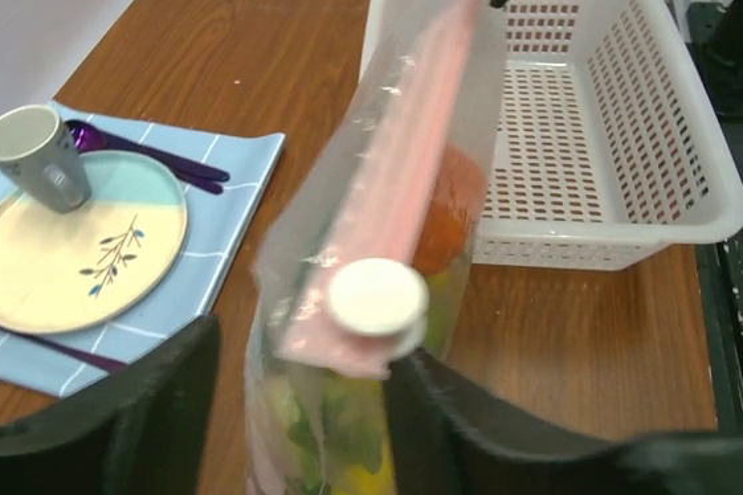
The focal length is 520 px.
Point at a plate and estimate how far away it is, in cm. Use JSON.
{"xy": [77, 241], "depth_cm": 48.7}
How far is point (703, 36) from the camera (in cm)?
57.7
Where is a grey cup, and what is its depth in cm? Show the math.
Position in the image: (35, 156)
Endpoints: (17, 185), (68, 130)
Span in the image = √((68 − 17)² + (185 − 130)²) = 75 px
Real span ≈ 6.6 cm
Distance = focal length × real span / span in the image = 520 × 6.6 / 75 = 45.8 cm
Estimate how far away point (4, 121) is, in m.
0.460
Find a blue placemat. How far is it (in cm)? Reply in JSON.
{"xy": [232, 184], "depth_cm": 51.7}
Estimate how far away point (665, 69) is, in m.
0.428
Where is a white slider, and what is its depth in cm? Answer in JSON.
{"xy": [375, 298], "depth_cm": 12.1}
